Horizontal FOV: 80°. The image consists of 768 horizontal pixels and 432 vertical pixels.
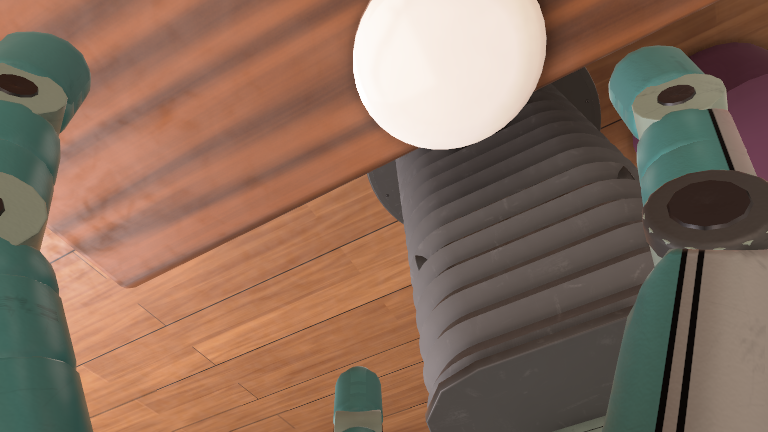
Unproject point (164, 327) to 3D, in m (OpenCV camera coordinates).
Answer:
(-0.822, 0.418, 1.706)

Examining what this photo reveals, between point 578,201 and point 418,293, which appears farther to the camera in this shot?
point 418,293

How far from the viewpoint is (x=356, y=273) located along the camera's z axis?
159.2 centimetres

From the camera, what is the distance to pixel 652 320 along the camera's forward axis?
0.061 metres

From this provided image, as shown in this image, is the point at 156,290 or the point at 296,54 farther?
the point at 156,290

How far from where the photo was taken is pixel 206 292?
5.287 feet

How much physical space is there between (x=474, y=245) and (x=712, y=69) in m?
1.015

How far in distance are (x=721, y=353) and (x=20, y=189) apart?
9.8 centimetres

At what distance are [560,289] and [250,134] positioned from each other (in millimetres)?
315

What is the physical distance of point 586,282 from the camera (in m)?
0.392

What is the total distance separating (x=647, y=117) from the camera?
0.092m

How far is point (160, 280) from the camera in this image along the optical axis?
1.568m

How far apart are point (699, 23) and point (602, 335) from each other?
1166 millimetres

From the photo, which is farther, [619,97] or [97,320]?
[97,320]

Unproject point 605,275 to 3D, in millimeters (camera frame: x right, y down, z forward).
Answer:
(189, 51, 388)

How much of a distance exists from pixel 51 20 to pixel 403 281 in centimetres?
136.2

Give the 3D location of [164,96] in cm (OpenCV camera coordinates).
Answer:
(-19.5, -10.6, 40.4)

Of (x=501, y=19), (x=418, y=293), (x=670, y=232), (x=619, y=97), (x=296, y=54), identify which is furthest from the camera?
(x=418, y=293)

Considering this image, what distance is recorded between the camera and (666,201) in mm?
73

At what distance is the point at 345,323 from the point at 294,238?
0.445 meters

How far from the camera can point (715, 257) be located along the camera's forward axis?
0.203ft

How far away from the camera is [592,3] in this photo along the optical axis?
37.6 centimetres

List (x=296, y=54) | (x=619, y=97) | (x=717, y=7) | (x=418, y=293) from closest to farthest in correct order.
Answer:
(x=619, y=97) → (x=296, y=54) → (x=418, y=293) → (x=717, y=7)
